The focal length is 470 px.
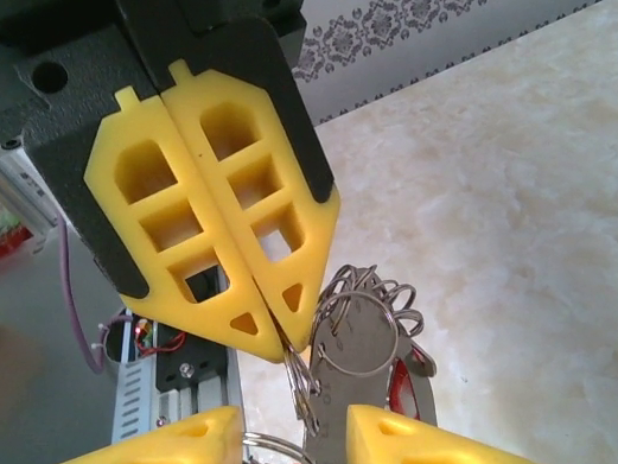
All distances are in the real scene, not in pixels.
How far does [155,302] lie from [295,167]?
40mm

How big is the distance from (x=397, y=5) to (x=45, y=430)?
2.236ft

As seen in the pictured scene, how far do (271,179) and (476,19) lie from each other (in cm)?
72.3

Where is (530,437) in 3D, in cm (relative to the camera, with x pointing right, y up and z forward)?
(14.6, -13.5, 30.4)

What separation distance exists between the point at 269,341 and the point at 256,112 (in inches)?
1.91

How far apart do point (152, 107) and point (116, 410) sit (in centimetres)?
42.2

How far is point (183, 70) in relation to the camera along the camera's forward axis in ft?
0.291

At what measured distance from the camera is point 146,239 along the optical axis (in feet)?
0.295

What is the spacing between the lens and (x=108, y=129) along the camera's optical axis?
85 millimetres

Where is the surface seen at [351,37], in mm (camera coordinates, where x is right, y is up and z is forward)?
(61, 279, 682)

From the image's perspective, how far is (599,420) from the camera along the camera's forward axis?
0.298 metres

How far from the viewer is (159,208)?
90mm

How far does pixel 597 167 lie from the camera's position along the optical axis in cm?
44.9

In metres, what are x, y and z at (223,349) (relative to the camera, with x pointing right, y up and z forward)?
(-0.080, -0.110, 0.430)

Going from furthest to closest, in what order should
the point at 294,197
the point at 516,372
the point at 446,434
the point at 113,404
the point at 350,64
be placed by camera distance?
1. the point at 350,64
2. the point at 113,404
3. the point at 516,372
4. the point at 294,197
5. the point at 446,434

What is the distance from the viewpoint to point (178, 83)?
89 mm

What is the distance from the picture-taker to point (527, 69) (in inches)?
23.76

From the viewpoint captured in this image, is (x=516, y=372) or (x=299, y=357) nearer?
(x=299, y=357)

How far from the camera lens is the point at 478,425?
0.319 m

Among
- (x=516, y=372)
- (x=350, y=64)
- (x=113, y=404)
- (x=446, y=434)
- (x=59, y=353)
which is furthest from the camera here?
(x=350, y=64)

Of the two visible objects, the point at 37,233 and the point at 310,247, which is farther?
the point at 37,233

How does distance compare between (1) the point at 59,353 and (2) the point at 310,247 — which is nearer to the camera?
(2) the point at 310,247

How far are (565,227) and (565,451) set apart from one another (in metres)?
0.198
